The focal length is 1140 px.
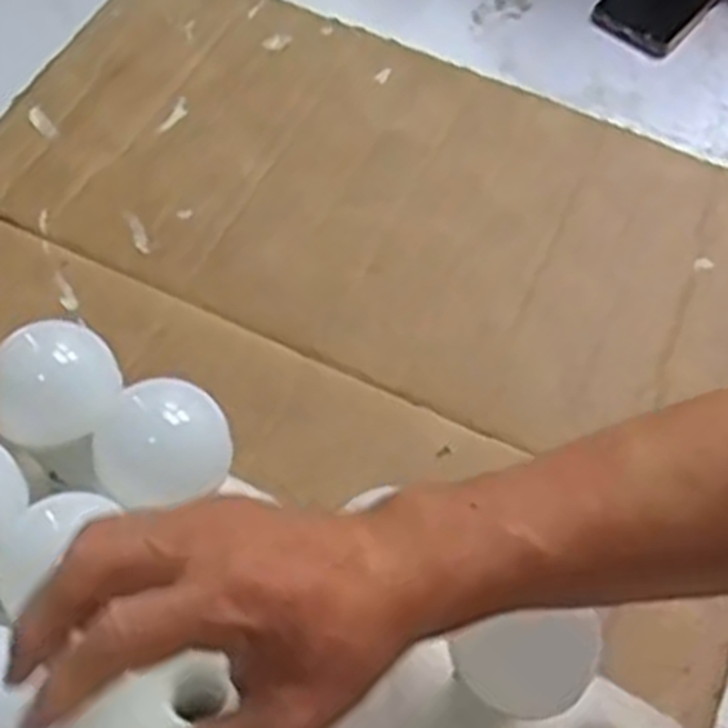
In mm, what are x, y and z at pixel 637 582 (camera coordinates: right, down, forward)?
(101, 80, 433)

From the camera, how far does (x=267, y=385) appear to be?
0.76 meters

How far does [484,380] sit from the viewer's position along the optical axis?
0.77 meters

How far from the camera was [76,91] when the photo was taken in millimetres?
877

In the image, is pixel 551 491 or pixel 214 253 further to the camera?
pixel 214 253

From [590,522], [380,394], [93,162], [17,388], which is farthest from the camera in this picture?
[93,162]

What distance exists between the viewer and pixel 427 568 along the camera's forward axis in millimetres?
409

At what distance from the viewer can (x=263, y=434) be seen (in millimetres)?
748

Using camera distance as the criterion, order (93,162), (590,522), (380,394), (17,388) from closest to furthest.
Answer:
(590,522), (17,388), (380,394), (93,162)

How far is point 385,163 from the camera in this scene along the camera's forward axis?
85.1cm

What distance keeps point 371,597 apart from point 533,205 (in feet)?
1.63

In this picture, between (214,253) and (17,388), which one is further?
(214,253)

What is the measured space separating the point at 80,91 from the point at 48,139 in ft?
0.18

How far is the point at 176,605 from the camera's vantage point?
364mm

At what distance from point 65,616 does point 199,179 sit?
0.51 metres

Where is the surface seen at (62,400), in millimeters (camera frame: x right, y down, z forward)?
(-146, 17, 560)

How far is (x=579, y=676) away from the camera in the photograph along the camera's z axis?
0.53 meters

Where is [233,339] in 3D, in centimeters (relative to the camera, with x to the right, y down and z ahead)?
(-8.8, -1.7, 77.5)

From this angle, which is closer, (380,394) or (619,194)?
(380,394)

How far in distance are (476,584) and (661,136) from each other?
1.937 feet

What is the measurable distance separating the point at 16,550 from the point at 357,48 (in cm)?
54.1

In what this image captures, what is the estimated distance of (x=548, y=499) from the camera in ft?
1.40

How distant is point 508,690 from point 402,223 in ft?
1.28
